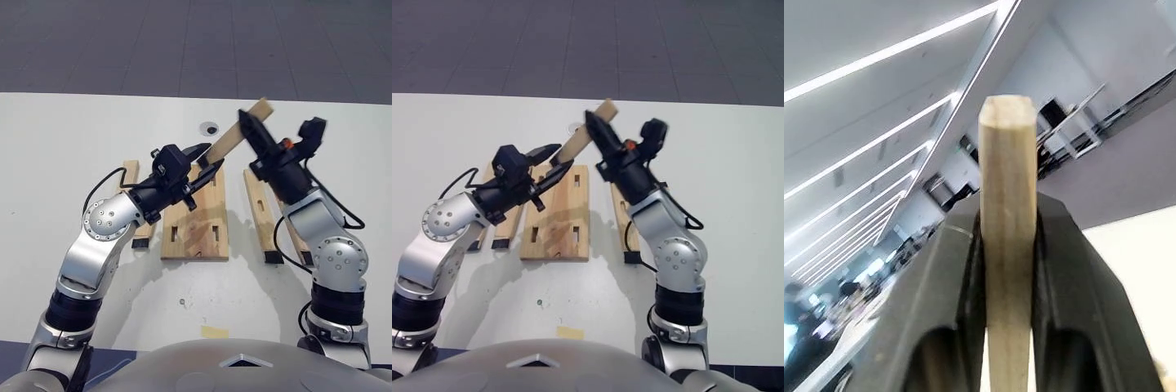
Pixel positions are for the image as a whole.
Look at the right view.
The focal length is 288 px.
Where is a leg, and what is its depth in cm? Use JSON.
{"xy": [1007, 183], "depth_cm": 6.3}
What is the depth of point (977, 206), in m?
0.073
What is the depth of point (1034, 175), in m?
0.064
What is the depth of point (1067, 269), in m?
0.058
